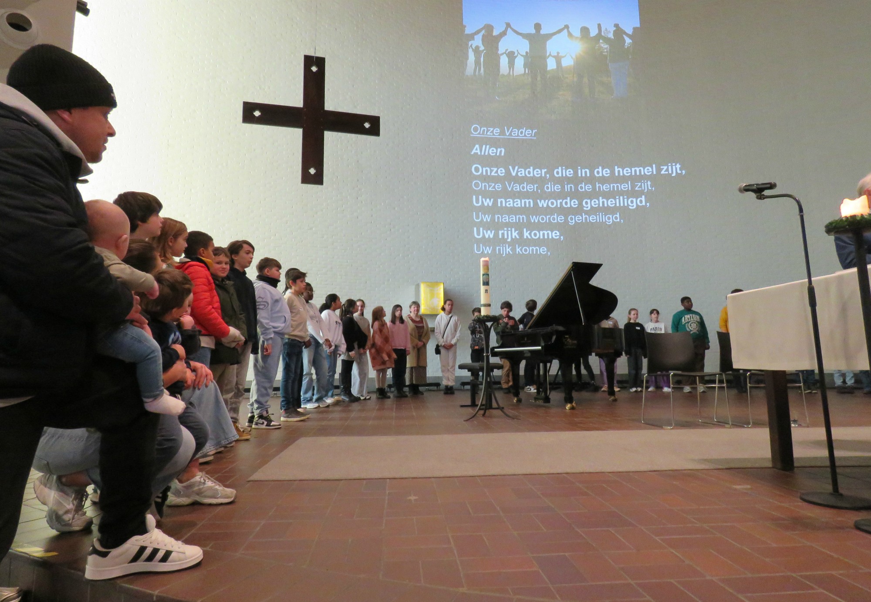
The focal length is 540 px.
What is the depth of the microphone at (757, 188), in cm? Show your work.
Opposite edges: (737, 189), (776, 187)
Actual span across the line of sight ≈ 16.8 cm
Apparent span = √((776 - 737)² + (189 - 187)²) = 39 px
Distance from the camera = focal length · actual span / apparent span = 540 · 16.8 / 39 = 232.6 cm
